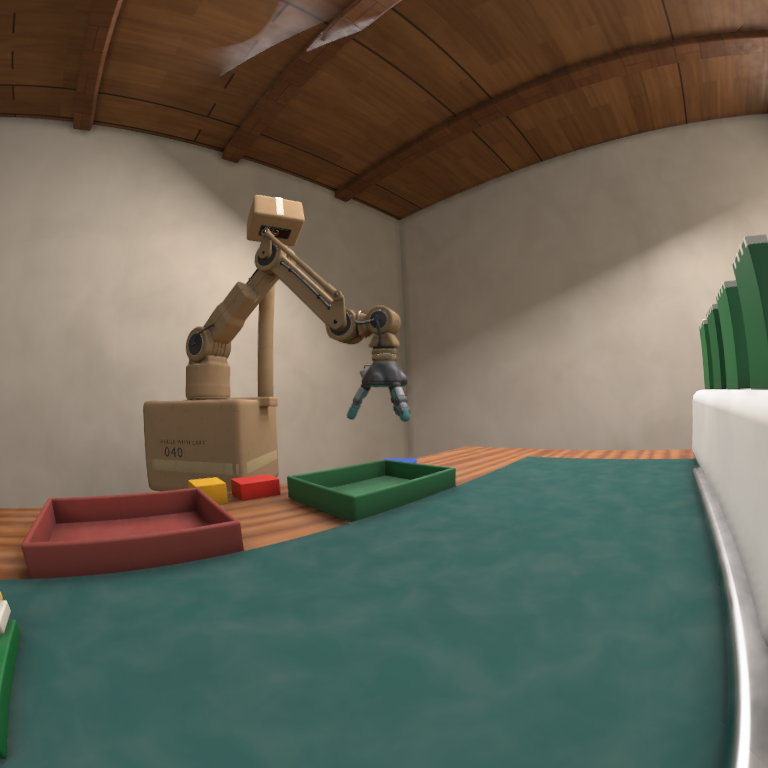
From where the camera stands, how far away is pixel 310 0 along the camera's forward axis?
28.79 inches

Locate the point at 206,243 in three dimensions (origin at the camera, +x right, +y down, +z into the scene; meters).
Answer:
(-0.985, -0.780, 1.634)

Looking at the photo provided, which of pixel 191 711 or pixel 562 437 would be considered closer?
pixel 191 711

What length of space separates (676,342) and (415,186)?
202.1cm

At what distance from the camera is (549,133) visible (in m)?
1.543

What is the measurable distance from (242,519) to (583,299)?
6.528 ft

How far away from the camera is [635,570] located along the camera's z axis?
0.753 feet

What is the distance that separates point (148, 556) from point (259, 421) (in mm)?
775

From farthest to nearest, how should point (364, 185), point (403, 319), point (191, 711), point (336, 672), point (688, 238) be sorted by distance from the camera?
point (403, 319) > point (364, 185) > point (688, 238) > point (336, 672) > point (191, 711)

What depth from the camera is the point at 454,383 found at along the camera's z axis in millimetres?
2393

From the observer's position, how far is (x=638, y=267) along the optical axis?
1.476 meters

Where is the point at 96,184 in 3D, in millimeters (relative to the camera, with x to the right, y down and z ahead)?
(-1506, -1045, 1142)

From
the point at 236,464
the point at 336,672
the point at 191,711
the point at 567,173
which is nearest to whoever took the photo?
the point at 191,711

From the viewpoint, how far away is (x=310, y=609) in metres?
0.237

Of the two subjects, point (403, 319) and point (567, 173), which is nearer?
point (567, 173)

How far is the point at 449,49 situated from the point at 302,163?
122.2cm

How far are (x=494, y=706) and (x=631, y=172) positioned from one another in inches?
94.69

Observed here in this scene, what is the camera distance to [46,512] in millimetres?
272

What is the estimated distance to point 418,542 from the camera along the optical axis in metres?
0.381

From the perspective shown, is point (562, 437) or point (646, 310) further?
point (562, 437)

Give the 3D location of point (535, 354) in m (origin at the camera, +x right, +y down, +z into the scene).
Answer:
(0.924, -0.180, 1.962)

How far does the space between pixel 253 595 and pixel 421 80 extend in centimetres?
199.5

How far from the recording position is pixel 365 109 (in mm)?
1463
